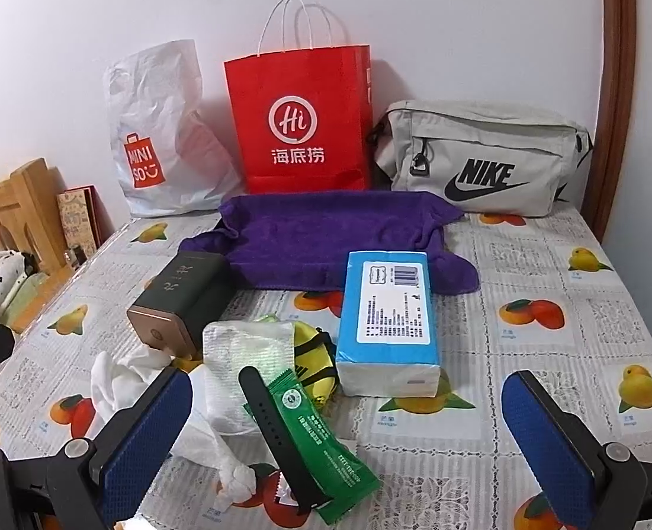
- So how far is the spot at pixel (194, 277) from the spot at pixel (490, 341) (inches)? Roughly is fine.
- 13 inches
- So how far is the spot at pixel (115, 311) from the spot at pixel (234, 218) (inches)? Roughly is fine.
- 10 inches
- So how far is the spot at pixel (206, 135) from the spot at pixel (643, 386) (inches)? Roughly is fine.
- 30 inches
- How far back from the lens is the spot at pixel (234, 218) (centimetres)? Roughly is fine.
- 58 centimetres
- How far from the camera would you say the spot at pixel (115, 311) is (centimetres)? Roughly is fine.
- 46 centimetres
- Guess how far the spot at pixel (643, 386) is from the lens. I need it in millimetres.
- 263 millimetres
